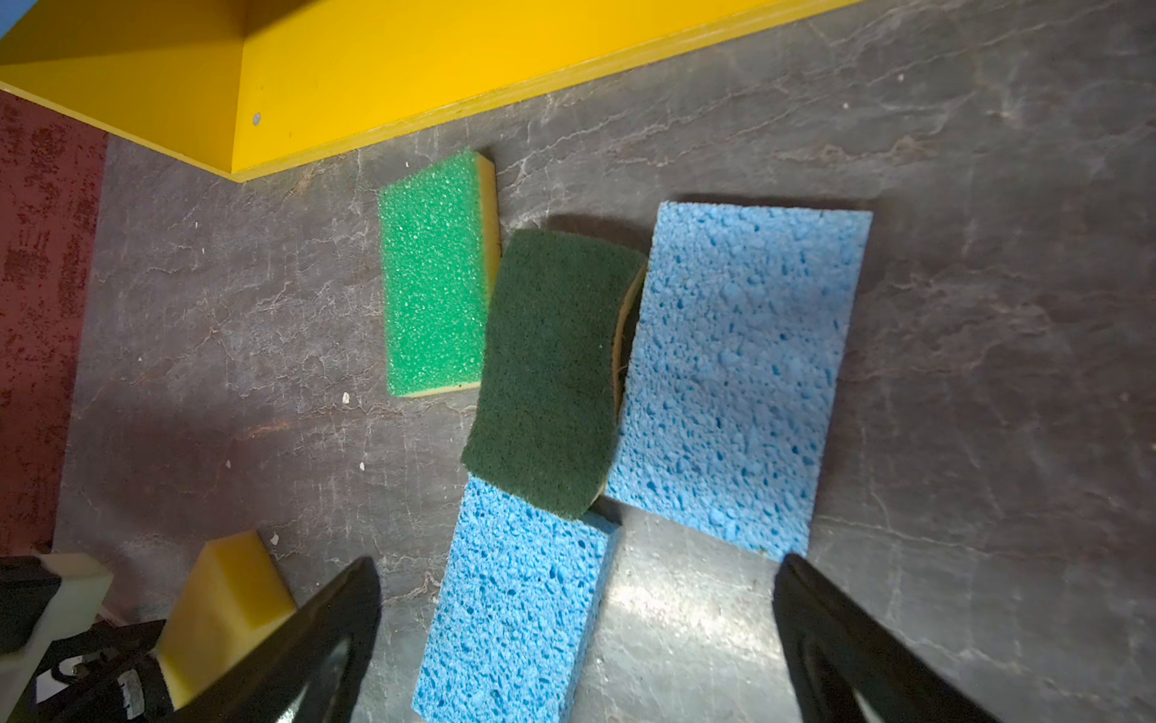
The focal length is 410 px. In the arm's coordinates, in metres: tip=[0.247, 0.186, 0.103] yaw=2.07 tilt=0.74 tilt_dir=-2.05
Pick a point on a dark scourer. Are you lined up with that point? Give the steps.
Dark scourer: at (554, 369)
Where the gripper would land, going straight down: (654, 508)
Offset right in the image ~ -0.038 m
Offset up in the image ~ 0.053 m
Image right, in the arm's axes = (cos(yaw), sin(yaw)) = (cos(2.07), sin(2.07)) = (-0.479, 0.878)
Image up, in the arm's axes = (-sin(yaw), cos(yaw)) = (-0.878, -0.479)
Move = offset right * image right + offset up * image up = -0.038 * (-0.479, 0.878) + 0.053 * (-0.878, -0.479) = (-0.028, -0.059) m
New position = tip + move = (0.247, 0.186) + (-0.028, -0.059) = (0.219, 0.127) m
Distance to move = sqrt((-0.028)**2 + (-0.059)**2) = 0.065 m
Lined up (within 0.02 m)? 0.065 >= 0.02, so no
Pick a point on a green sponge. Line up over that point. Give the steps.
Green sponge: at (438, 276)
Where the gripper would land, going straight down: (654, 508)
Offset right in the image ~ -0.108 m
Offset up in the image ~ 0.102 m
Image right, in the arm's axes = (cos(yaw), sin(yaw)) = (cos(2.07), sin(2.07)) = (-0.479, 0.878)
Image up, in the arm's axes = (-sin(yaw), cos(yaw)) = (-0.878, -0.479)
Move = offset right * image right + offset up * image up = -0.108 * (-0.479, 0.878) + 0.102 * (-0.878, -0.479) = (-0.038, -0.144) m
New position = tip + move = (0.247, 0.186) + (-0.038, -0.144) = (0.209, 0.042) m
Distance to move = sqrt((-0.038)**2 + (-0.144)**2) = 0.149 m
Already lined up (within 0.02 m)? 0.149 >= 0.02, so no
